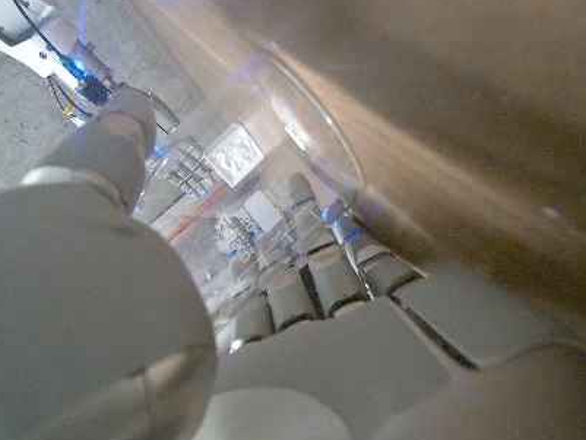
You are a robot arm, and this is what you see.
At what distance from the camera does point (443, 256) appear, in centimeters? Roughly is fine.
11 cm
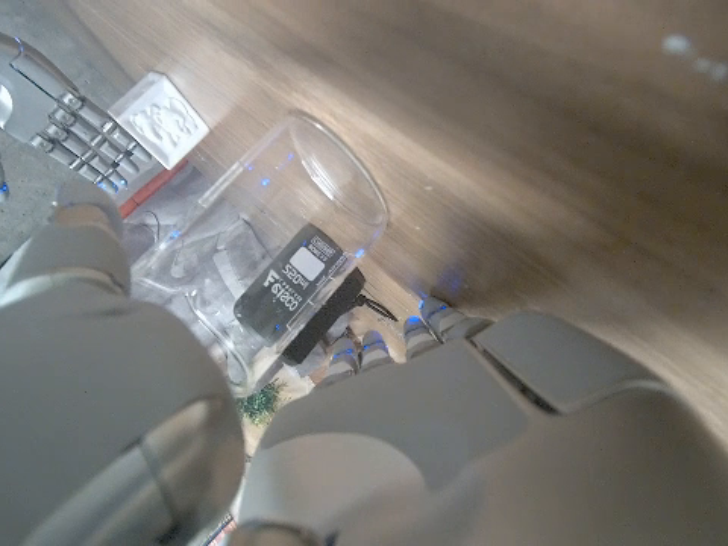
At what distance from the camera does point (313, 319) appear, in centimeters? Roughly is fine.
30 cm
